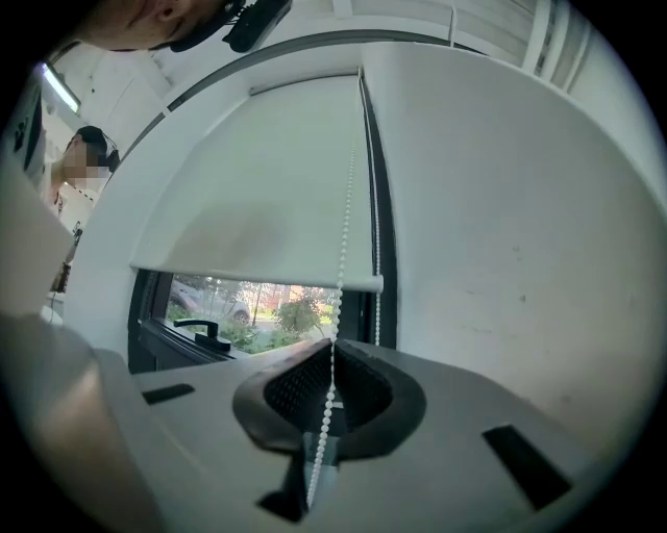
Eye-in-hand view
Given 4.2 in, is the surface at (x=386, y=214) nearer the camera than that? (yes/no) no
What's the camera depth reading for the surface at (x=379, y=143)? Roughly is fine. approximately 12 in
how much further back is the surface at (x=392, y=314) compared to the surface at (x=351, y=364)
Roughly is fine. approximately 5 in
